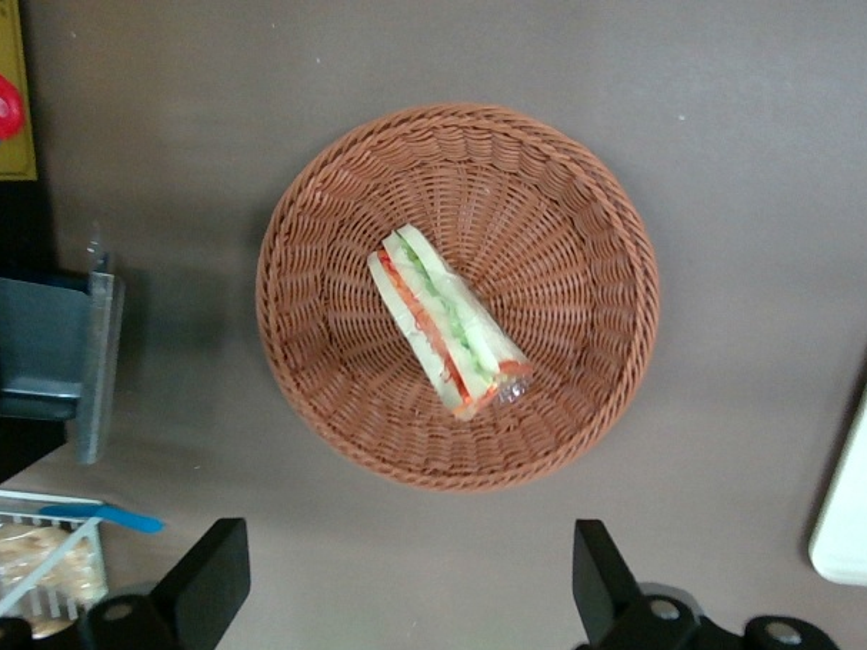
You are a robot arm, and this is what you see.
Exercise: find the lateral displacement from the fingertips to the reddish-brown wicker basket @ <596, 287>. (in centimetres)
12.3 centimetres right
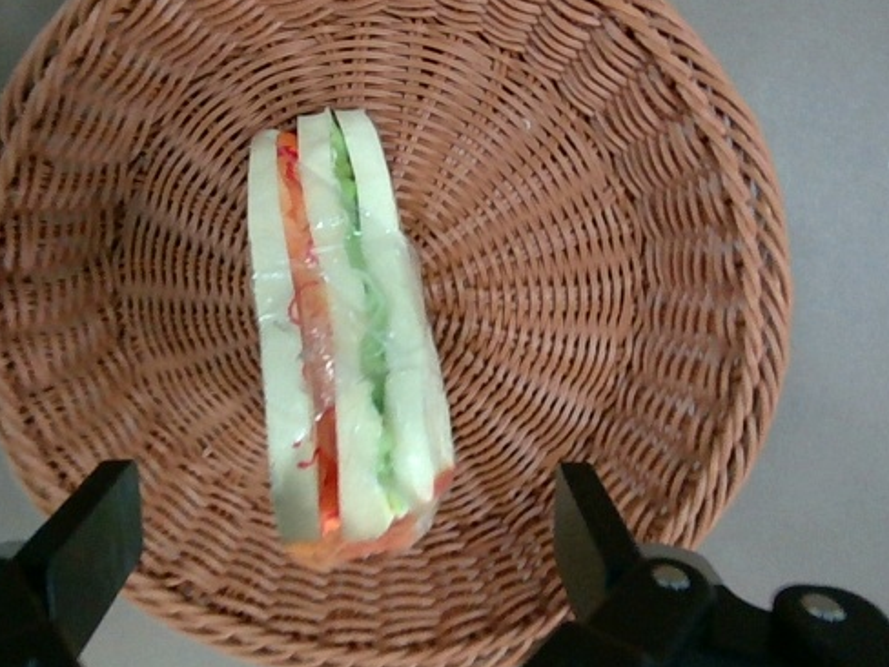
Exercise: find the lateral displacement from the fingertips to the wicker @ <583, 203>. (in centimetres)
8.3 centimetres right
